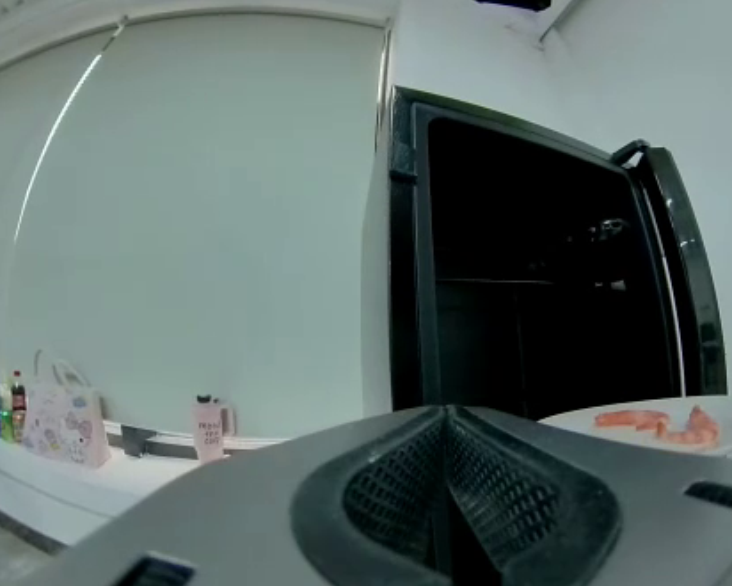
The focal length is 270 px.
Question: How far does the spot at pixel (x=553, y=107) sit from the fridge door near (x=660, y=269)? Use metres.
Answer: 1.196 m

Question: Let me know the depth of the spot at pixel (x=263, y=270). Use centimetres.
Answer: The spot at pixel (x=263, y=270) sits about 116.0 cm away.

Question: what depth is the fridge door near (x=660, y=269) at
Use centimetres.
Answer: The camera is 21.5 cm from the fridge door near (x=660, y=269).

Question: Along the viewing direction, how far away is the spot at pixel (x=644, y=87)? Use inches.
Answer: About 24.5 in.

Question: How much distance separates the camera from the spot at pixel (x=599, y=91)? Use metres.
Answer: The depth is 0.879 m.

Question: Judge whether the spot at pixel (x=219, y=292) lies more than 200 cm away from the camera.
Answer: No

